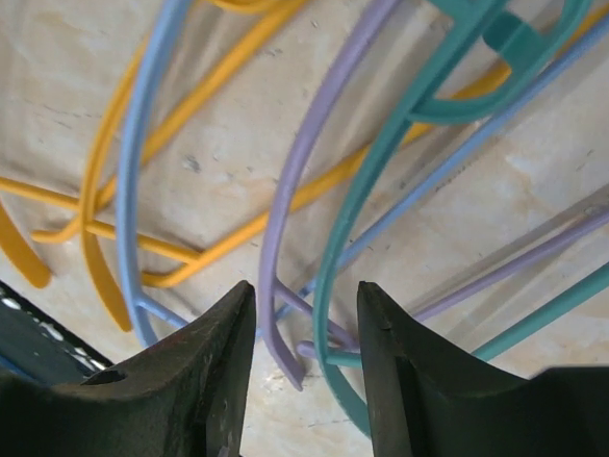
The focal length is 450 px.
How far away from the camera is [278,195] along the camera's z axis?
16.7 centimetres

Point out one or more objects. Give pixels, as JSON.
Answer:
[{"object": "teal strand", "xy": [369, 172]}, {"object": "lavender strand", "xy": [284, 191]}]

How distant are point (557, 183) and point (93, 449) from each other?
172 millimetres

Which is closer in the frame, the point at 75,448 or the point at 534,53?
the point at 75,448

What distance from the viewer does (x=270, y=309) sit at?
207 millimetres

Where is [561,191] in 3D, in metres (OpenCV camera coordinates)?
(0.098, -0.014, 0.166)

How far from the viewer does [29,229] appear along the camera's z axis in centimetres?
26.1

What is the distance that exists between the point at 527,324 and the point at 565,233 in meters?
0.046

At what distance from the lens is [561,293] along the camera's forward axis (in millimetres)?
185

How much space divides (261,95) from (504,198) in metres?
0.105

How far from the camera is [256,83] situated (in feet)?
0.598

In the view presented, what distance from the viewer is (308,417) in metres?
0.269

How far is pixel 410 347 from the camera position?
0.088 metres

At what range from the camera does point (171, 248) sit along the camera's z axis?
0.228 meters

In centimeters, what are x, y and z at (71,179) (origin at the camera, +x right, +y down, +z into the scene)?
(-12.0, -2.5, 23.5)

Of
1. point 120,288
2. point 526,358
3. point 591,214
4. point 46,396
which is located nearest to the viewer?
point 46,396

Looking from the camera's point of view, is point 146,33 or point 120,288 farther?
point 120,288

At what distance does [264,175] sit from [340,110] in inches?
1.80
